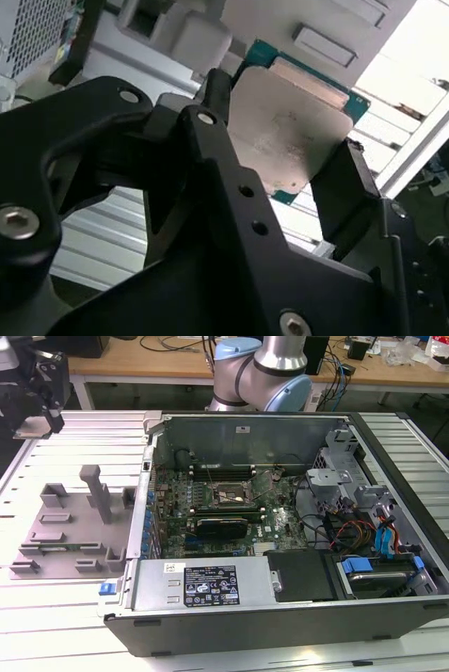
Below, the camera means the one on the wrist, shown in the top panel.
- Depth of the surface at [347, 221] from the viewer? Don't use digits.
- one hundred twenty-nine millimetres
- closer one? the surface at [336, 225] / the surface at [337, 52]
- the surface at [336, 225]
- depth from camera for the cpu located at [291, 130]
Don't use digits.
- one hundred forty-two millimetres
- please estimate depth for the surface at [288, 325]
Don't use digits.
- sixty-four millimetres
- Could you estimate how far the surface at [48, 166] is from the camera? Don't use digits.
- seventy-seven millimetres
- how far away is the surface at [143, 33] from the camera in this shot
Don't use digits.
- three hundred forty millimetres
- Measure the straight-line distance from the cpu located at [291, 130] to the surface at [347, 221]. Don't use digits.
- thirty-five millimetres
- What's the camera's distance to the surface at [381, 42]? Don't use digits.
- three hundred sixty-one millimetres
